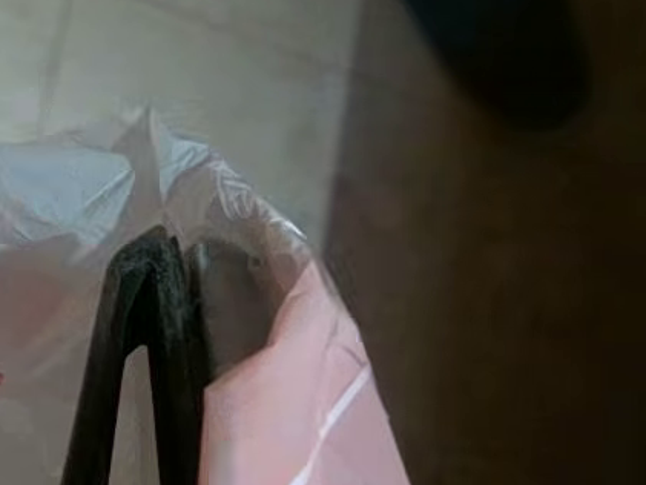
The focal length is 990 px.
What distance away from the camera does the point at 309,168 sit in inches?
27.25

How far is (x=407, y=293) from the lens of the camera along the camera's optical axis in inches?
28.64

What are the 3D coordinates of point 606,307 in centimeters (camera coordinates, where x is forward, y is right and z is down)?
(82.3, 21.4, 5.2)

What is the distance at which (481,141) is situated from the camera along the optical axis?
2.530 feet

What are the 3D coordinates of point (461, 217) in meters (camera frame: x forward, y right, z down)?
(0.755, 0.096, -0.017)

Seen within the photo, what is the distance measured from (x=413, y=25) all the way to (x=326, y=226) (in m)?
0.164

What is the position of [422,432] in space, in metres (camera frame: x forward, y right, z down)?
(0.728, 0.068, 0.136)

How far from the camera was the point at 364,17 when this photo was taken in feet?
2.383

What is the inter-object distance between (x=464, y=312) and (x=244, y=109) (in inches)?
8.77

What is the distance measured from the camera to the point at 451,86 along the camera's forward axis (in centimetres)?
76.1

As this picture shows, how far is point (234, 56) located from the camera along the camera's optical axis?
0.669m

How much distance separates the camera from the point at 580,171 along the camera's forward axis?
817 mm

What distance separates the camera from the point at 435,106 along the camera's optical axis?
0.752 meters

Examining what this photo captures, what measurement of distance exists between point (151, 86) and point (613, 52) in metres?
0.395

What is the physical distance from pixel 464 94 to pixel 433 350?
0.622 feet

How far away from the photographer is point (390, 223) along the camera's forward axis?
724 mm
